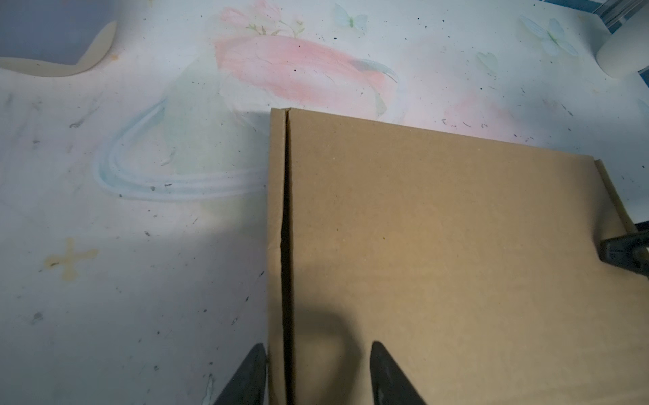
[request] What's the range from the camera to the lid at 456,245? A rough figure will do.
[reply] ~140 mm
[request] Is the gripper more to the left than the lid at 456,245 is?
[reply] yes
